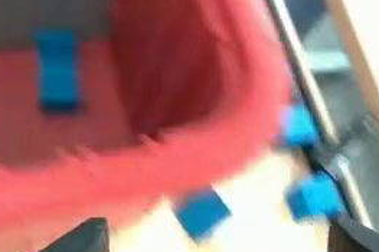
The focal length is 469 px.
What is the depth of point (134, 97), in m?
0.34
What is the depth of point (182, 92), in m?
0.26
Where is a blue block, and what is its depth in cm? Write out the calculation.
Location: (202, 209)
Opposite edges: (183, 227), (220, 197)
Size in the image = sqrt((220 - 183)^2 + (227 - 197)^2) = 48 px
True size ≈ 3.8 cm
Distance = focal length * true size / size in the image = 469 * 3.8 / 48 = 37.1 cm
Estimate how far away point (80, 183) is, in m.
0.17
